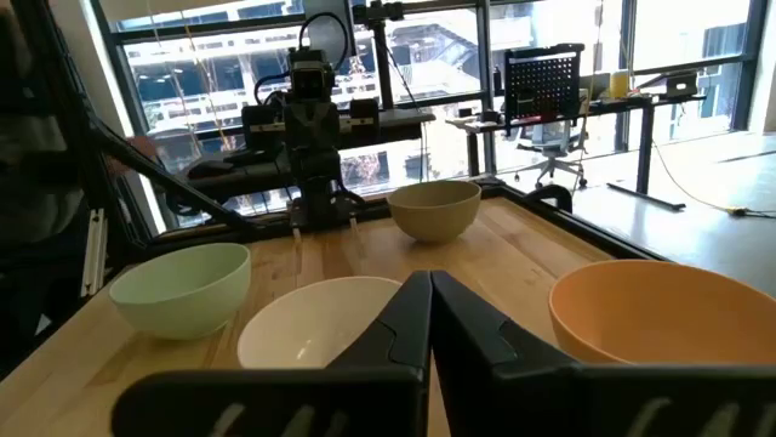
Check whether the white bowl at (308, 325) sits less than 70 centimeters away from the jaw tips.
Yes.

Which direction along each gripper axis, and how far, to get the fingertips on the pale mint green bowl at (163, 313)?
Left by 25.6 centimeters, then down by 18.1 centimeters, then forward by 25.3 centimeters.

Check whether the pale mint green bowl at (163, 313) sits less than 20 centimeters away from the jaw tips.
No.

